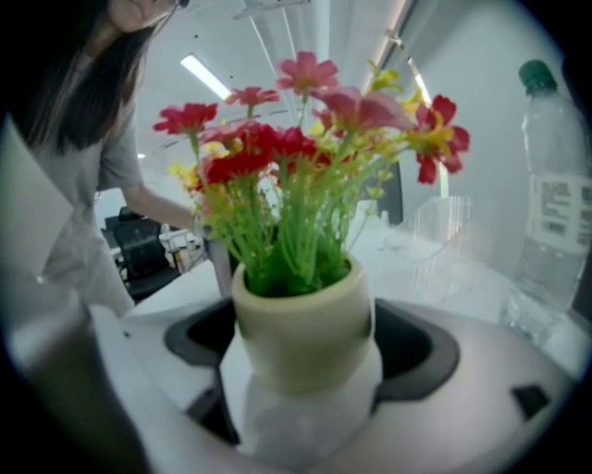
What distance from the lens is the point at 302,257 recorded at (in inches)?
2.96

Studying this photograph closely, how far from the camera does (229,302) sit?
2.89 inches

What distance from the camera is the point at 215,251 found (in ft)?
0.449

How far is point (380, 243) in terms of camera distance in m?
0.319

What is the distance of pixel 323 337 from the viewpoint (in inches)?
2.06

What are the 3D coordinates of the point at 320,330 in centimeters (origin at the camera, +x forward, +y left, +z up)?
(5.2, -1.0, -4.1)

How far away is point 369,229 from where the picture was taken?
0.407 metres

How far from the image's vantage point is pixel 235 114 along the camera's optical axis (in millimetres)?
2663

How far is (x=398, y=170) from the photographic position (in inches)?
13.07

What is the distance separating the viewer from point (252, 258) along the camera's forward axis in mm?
82
